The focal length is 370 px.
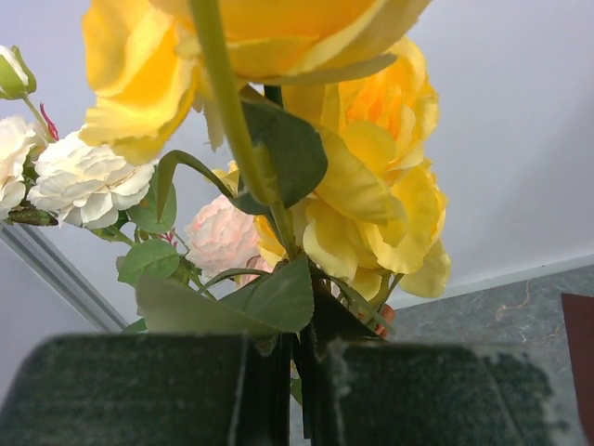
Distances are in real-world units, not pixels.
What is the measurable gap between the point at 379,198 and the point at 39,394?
0.082 metres

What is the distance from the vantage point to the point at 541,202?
1.921 ft

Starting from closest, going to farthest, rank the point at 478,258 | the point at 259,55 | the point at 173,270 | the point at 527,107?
the point at 259,55
the point at 173,270
the point at 527,107
the point at 478,258

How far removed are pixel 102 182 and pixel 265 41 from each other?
0.594 feet

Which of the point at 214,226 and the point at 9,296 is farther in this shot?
the point at 9,296

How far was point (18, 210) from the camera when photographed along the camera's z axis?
0.733ft

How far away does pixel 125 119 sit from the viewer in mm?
82

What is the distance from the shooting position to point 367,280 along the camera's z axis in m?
0.123

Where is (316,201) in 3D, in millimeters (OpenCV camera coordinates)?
(4, -7, 107)

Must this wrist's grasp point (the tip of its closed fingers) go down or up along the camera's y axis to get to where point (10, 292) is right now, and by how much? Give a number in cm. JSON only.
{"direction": "down", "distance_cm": 7.3}

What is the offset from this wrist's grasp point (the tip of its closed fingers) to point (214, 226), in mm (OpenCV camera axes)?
(-55, -18, 87)

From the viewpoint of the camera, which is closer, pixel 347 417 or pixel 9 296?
pixel 347 417

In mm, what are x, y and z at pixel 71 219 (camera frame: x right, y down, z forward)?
(-142, -3, 223)

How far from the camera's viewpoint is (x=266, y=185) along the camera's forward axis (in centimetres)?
9.2

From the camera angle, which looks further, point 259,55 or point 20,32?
point 20,32

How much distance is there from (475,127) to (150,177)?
0.437 meters

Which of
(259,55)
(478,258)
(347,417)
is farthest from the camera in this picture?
(478,258)

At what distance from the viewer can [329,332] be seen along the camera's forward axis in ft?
0.264

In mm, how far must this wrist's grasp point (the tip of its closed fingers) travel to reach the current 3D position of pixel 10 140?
189

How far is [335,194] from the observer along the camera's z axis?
0.327 ft

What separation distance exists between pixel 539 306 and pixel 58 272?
78.1cm

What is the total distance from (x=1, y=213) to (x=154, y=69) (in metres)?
0.210

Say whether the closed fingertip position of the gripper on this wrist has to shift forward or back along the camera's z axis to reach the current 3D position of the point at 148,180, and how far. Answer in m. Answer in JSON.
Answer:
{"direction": "forward", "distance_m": 0.076}

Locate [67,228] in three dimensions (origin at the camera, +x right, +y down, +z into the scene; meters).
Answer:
(-0.346, 0.005, 0.530)

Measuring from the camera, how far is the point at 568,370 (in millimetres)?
528

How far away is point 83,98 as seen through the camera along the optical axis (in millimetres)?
436
